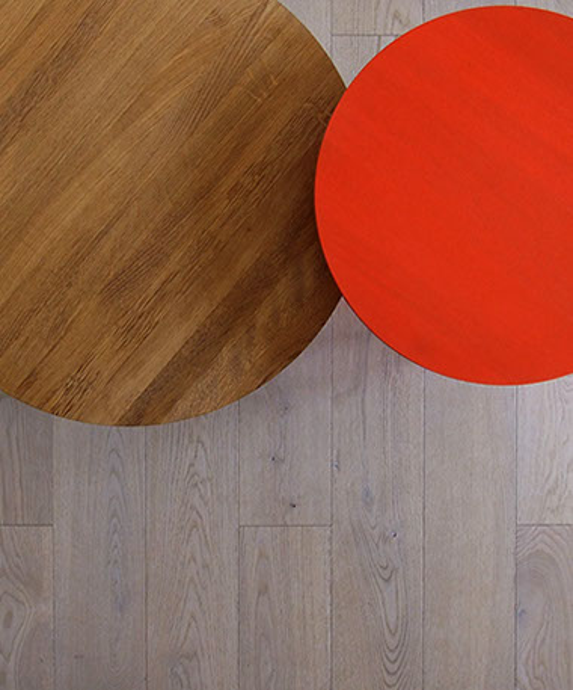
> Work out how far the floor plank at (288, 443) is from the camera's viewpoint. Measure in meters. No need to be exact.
roughly 1.72 meters
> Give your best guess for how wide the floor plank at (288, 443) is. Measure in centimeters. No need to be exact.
roughly 14 centimeters
